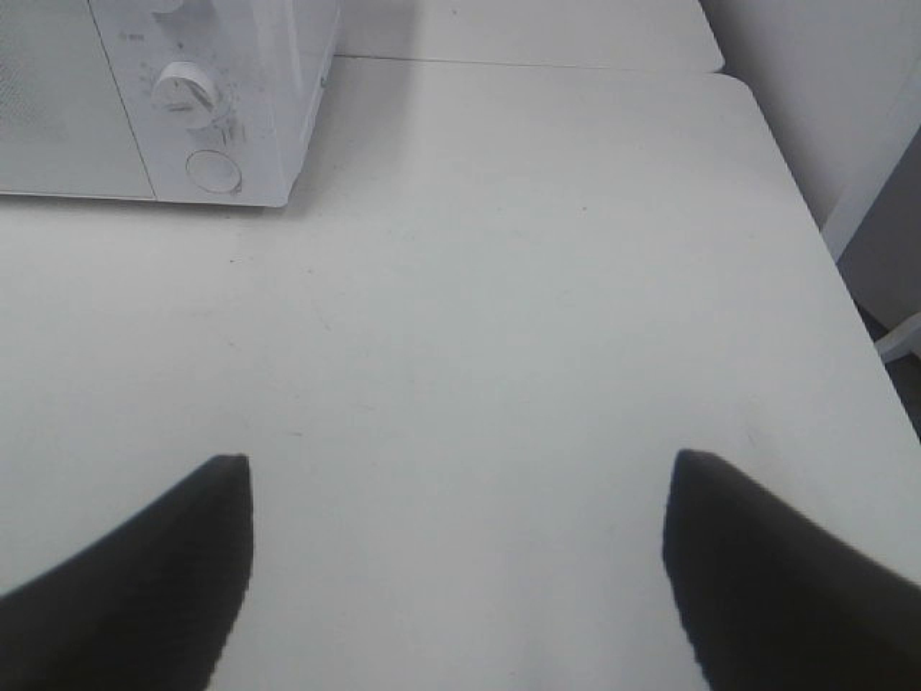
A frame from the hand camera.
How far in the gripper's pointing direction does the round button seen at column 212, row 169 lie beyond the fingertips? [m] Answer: 0.402 m
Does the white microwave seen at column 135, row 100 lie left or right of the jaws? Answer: left
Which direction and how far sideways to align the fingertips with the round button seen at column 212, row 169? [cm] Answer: 16.1 cm to the left
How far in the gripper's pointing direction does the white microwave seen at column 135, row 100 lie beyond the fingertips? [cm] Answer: 37.9 cm
